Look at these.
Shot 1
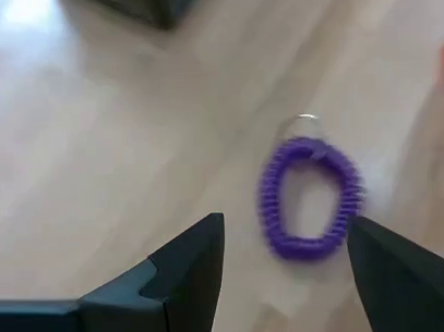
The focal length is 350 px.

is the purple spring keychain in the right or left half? right
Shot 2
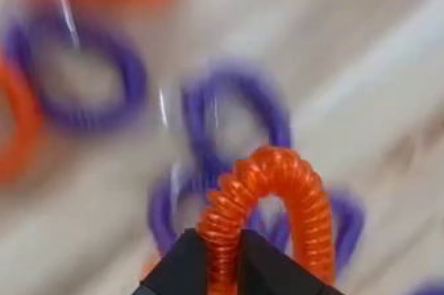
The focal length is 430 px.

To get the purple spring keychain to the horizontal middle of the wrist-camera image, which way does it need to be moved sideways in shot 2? right
